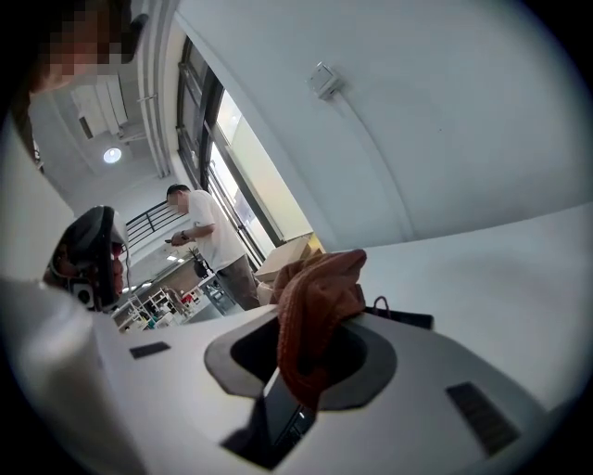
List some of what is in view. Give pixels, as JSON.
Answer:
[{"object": "small box", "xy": [322, 80]}]

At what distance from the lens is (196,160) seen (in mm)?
1805

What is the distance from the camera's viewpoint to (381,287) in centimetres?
23.8

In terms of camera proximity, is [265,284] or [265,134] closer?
[265,134]

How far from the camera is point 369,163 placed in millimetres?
347

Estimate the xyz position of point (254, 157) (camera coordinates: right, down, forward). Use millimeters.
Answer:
(-399, -702, 1116)

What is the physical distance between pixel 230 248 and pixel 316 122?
36.25 inches

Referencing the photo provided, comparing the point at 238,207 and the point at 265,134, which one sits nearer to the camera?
the point at 265,134

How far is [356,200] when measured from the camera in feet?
1.410

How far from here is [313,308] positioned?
0.076 m

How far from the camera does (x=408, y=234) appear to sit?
0.363 m

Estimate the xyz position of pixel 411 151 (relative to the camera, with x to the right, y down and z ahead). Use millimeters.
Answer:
(275, -207, 257)

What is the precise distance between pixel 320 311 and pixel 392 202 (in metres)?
0.406

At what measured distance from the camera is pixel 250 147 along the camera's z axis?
1087mm

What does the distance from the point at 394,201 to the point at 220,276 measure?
1.111 metres

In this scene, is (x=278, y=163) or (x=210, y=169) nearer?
(x=278, y=163)

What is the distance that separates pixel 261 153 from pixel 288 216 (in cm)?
58.4

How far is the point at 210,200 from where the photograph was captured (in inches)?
35.94
